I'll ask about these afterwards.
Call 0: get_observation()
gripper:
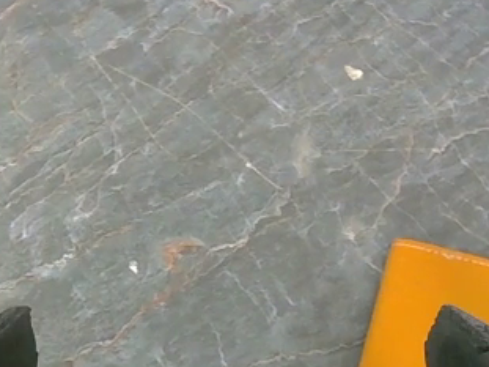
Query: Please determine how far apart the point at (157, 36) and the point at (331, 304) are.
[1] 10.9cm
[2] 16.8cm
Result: [2] 16.8cm
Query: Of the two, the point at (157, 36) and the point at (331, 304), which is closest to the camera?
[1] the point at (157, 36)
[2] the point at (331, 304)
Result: [2] the point at (331, 304)
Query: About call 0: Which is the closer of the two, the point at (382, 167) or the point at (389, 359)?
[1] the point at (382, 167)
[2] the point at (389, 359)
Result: [2] the point at (389, 359)
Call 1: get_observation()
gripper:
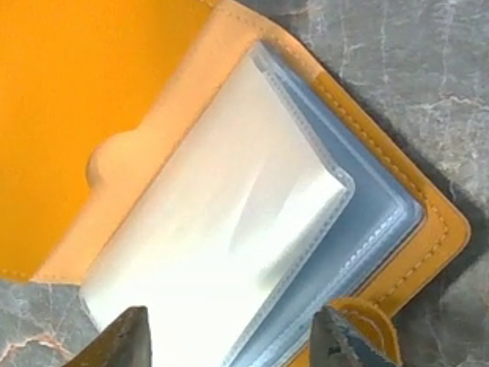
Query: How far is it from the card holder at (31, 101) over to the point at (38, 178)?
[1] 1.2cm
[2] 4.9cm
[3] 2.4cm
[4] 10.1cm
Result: [3] 2.4cm
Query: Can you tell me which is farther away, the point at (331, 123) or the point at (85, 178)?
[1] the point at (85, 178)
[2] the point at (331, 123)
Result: [1] the point at (85, 178)
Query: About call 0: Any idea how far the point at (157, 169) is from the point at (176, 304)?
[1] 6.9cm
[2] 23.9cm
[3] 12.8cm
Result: [1] 6.9cm
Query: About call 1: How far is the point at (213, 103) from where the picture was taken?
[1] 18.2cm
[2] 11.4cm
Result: [1] 18.2cm
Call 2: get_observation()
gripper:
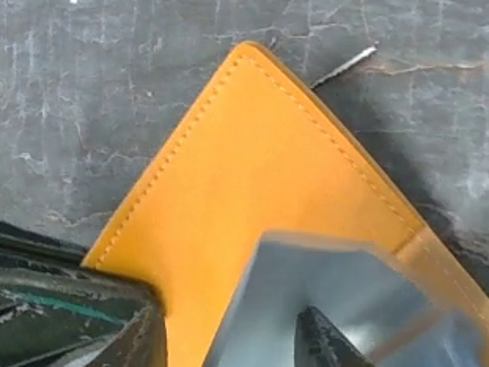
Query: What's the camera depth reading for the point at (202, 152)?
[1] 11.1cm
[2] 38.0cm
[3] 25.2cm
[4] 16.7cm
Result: [4] 16.7cm
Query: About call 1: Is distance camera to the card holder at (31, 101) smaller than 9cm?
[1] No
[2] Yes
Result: [1] No
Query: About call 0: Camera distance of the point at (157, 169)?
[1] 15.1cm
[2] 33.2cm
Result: [2] 33.2cm
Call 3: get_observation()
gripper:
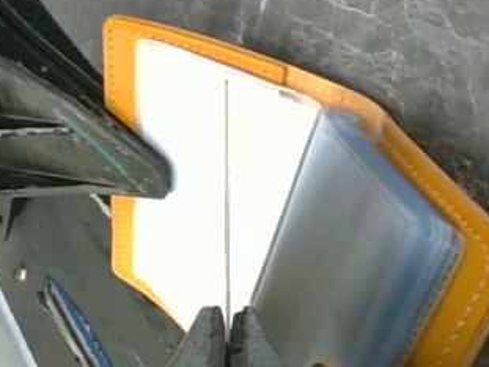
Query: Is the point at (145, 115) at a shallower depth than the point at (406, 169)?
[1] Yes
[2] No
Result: [2] No
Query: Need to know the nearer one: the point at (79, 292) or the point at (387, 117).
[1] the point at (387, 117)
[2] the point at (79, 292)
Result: [1] the point at (387, 117)
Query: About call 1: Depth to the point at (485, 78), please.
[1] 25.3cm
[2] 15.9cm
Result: [2] 15.9cm
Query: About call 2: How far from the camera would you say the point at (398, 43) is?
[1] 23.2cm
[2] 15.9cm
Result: [2] 15.9cm
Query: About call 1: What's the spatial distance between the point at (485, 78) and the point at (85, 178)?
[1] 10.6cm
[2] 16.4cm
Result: [1] 10.6cm
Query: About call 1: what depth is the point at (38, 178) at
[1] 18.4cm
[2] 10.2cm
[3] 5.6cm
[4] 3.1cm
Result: [1] 18.4cm
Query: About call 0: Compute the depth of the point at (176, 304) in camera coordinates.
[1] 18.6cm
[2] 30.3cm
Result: [2] 30.3cm
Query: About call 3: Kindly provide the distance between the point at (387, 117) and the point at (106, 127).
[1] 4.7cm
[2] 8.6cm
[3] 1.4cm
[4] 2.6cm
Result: [2] 8.6cm
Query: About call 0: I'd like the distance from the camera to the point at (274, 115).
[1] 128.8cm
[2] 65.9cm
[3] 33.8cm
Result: [3] 33.8cm
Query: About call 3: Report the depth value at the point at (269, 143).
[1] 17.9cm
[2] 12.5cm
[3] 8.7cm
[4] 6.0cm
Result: [1] 17.9cm
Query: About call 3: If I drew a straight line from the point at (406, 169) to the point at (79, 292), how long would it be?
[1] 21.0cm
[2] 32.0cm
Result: [1] 21.0cm
